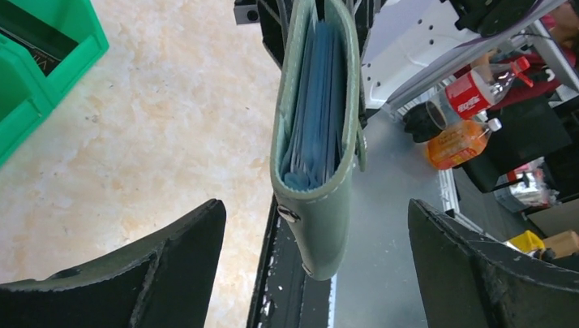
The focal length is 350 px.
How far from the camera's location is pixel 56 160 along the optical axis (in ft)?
1.294

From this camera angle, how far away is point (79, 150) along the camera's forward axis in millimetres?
414

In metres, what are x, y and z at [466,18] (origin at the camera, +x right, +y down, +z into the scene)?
(0.229, -0.188, 0.433)

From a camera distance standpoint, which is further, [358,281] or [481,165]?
[481,165]

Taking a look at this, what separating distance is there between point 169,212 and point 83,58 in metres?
0.205

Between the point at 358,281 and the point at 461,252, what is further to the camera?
the point at 358,281

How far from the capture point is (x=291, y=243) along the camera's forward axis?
0.545m

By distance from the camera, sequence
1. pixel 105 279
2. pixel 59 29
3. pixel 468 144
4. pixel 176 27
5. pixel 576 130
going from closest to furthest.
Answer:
1. pixel 105 279
2. pixel 59 29
3. pixel 176 27
4. pixel 468 144
5. pixel 576 130

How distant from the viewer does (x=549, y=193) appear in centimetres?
378.5

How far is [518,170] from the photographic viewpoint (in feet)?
10.427

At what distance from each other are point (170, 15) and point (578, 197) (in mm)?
4796

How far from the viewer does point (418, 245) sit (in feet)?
0.418

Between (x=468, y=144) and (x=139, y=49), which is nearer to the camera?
(x=139, y=49)

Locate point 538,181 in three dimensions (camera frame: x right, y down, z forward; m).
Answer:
(2.748, 0.194, 3.650)

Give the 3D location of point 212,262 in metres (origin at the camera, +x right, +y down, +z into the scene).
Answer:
(-0.028, 0.037, 0.132)

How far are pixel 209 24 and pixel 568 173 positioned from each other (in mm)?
4876

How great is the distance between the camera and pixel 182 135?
1.674 feet

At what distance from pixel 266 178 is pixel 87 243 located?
26.9 centimetres

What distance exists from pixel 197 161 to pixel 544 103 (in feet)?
9.808

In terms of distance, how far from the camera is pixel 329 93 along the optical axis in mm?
114

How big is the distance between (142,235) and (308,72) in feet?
1.196

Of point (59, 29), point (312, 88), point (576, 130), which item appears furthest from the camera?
point (576, 130)

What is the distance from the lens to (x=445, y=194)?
3.198ft
